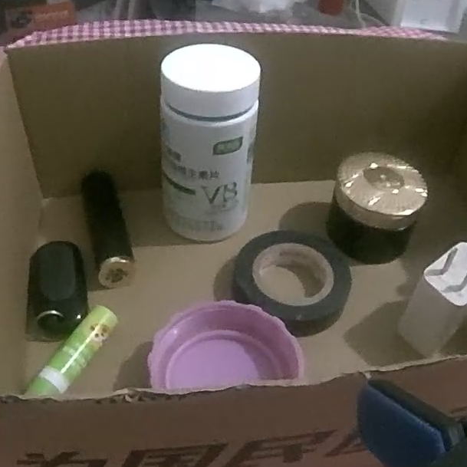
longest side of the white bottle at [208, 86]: 11.3cm
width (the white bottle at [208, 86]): 4.8cm
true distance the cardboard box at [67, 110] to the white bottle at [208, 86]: 9.5cm
